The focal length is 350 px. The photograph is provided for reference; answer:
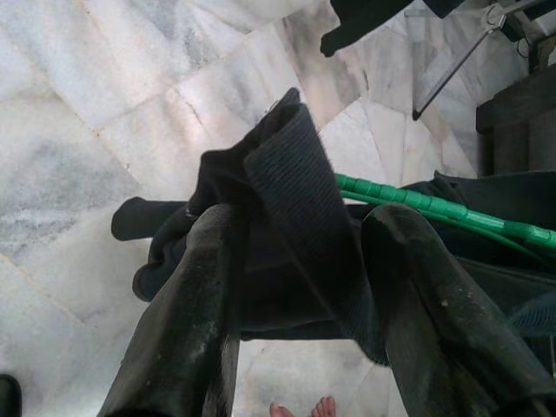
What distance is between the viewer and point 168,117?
0.721 meters

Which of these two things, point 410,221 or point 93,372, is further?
point 93,372

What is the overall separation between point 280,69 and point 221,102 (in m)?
0.207

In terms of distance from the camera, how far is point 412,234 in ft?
0.246

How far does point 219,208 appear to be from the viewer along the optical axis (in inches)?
3.43

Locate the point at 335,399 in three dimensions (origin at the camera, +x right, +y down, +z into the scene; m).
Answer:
(0.151, 0.483, 0.900)

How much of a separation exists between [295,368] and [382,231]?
2.763ft

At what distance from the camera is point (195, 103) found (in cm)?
75.9

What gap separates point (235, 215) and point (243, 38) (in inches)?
34.88

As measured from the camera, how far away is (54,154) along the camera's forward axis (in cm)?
59.9

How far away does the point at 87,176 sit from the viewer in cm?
62.4

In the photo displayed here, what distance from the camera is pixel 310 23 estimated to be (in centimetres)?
98.5

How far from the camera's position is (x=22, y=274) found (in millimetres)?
560

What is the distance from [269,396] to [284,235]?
0.817 m

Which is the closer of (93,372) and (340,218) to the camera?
(340,218)

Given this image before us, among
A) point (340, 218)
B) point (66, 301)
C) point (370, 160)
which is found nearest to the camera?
point (340, 218)

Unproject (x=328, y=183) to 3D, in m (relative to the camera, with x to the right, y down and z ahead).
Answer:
(0.012, -0.007, 0.083)

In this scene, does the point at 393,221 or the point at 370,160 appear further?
the point at 370,160

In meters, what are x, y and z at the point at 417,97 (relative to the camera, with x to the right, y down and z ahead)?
(0.497, -0.408, 1.228)

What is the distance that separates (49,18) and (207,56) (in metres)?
0.304

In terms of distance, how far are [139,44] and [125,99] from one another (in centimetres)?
12.6

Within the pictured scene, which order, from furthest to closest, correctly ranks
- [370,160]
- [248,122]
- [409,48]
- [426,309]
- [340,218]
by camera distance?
[409,48], [370,160], [248,122], [340,218], [426,309]

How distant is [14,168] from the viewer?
566 mm
